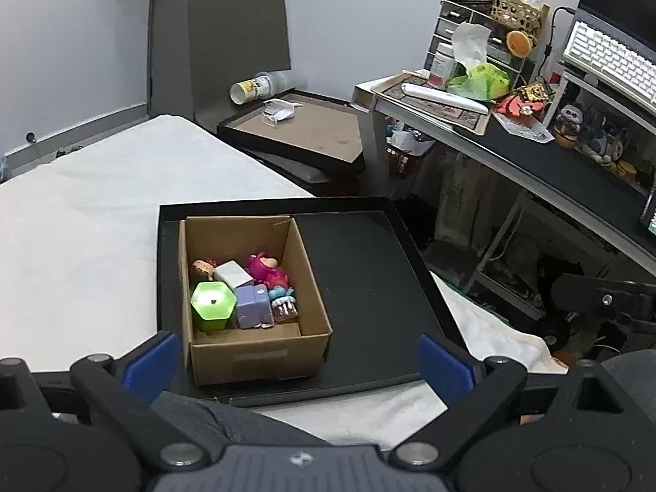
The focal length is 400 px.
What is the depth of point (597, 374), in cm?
7.5
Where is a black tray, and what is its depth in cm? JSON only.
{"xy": [380, 295], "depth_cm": 62.7}
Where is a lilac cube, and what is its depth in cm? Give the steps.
Position in the image: (254, 304)
Opposite edges: (249, 285), (255, 327)
Size in pixels = sqrt((255 - 249)^2 + (327 - 285)^2) = 42 px
True size: about 5.6 cm
Depth = focal length * true size / size in pixels = 400 * 5.6 / 42 = 53.3 cm
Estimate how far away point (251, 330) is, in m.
0.522
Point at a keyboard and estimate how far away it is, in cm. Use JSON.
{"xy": [590, 51], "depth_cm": 56.2}
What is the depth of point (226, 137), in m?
0.964
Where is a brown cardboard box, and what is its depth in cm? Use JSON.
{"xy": [284, 351], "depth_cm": 43.4}
